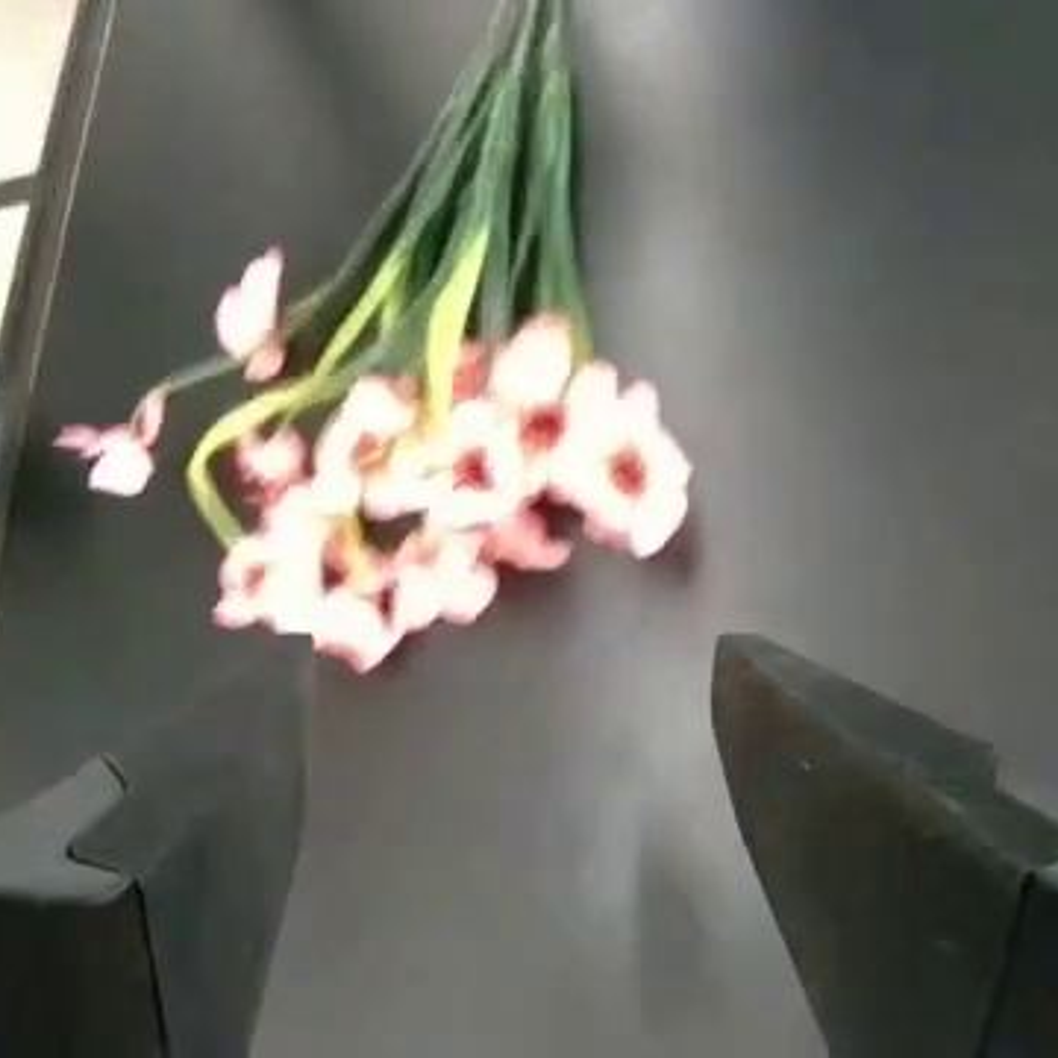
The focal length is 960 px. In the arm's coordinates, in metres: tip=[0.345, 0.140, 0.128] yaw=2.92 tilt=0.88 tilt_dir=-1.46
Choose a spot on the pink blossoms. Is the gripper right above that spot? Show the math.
Pink blossoms: at (454, 483)
Where the gripper would land: (702, 833)
Offset right in the image ≈ -0.044 m
Offset up in the image ≈ 0.079 m
Image right, in the arm's axes = (cos(yaw), sin(yaw)) = (cos(2.92), sin(2.92)) = (-0.976, 0.220)
Image up, in the arm's axes = (-sin(yaw), cos(yaw)) = (-0.220, -0.976)
Move = offset right · image right + offset up · image up = -0.044 · (-0.976, 0.220) + 0.079 · (-0.220, -0.976) = (0.026, -0.087) m
Target = tip + move = (0.345, 0.140) + (0.026, -0.087) = (0.371, 0.053) m
Distance to move = √(0.026² + (-0.087)²) = 0.091 m
Lined up (within 0.02 m)? 0.091 ≥ 0.02, so no
